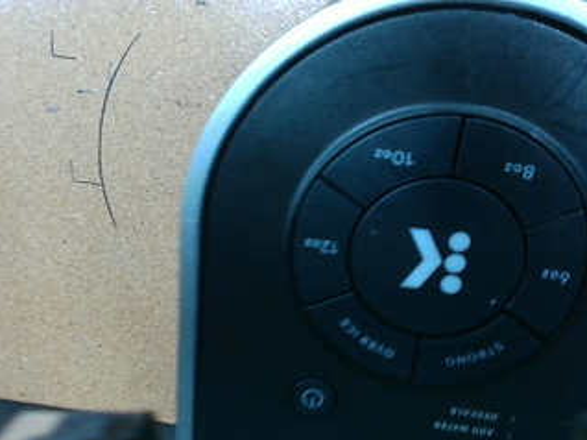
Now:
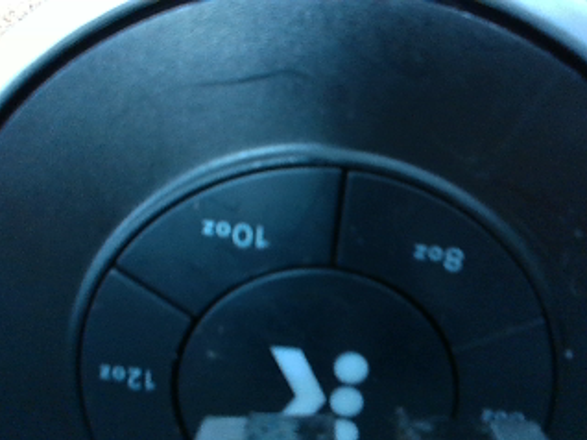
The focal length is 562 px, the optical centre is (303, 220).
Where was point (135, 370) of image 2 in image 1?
[327, 241]
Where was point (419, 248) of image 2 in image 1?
[508, 165]
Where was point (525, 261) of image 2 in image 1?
[573, 174]
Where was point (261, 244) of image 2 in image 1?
[409, 163]
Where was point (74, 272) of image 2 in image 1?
[295, 180]
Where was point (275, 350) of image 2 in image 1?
[413, 230]
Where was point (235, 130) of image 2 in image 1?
[398, 94]
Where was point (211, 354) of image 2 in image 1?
[372, 231]
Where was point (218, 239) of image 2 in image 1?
[383, 160]
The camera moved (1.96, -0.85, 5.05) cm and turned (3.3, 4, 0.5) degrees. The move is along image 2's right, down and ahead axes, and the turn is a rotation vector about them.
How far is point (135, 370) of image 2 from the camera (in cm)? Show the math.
In image 1: (327, 241)
Lens distortion: small
Corrected for the turn = (327, 241) rotated by (-3.3, -4, -0.5) degrees = (288, 273)
Parallax in x = 288 - 135 = 153 px
Pixels from centre = 288 - 303 = -15 px
Depth = (focal length × move right - pixels from centre × move ahead) / parallax = (562 × 1.96 - (-15) × 5.05) / 153 = (1101.52 - (-75.75)) / 153 = 1177.27 / 153 = 7.7 cm
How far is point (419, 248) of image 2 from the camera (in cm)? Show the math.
In image 1: (508, 165)
Lens distortion: small
Corrected for the turn = (508, 165) rotated by (-3.3, -4, -0.5) degrees = (464, 197)
Parallax in y = 197 - 248 = -51 px
Pixels from centre = 197 - 220 = -23 px
Depth = (focal length × move down - pixels from centre × move ahead) / parallax = (562 × (-0.85) - (-23) × 5.05) / (-51) = (-477.7 - (-116.15)) / (-51) = -361.55 / (-51) = 7.1 cm
